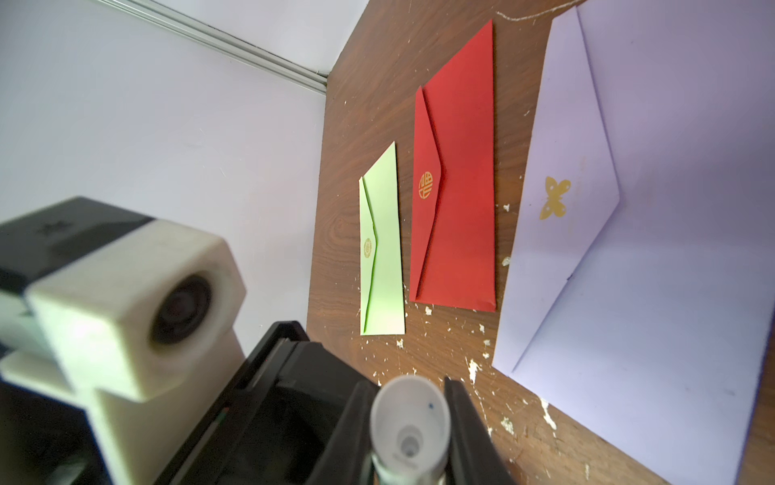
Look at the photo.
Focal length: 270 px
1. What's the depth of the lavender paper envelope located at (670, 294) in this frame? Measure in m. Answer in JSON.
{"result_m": 0.129}
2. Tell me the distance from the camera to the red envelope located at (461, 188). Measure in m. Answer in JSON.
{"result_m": 0.266}
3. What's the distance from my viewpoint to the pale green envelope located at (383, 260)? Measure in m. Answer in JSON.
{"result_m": 0.382}
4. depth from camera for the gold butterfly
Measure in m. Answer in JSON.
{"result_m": 0.183}
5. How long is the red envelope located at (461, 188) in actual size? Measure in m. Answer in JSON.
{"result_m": 0.248}
